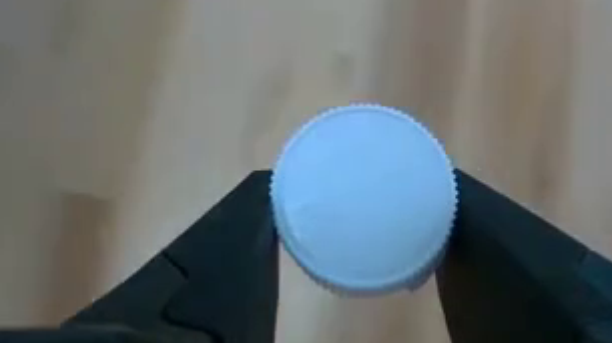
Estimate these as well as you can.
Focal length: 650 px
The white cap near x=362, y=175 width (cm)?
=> Approximately 2.6 centimeters.
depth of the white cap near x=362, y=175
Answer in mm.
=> Approximately 98 millimeters.
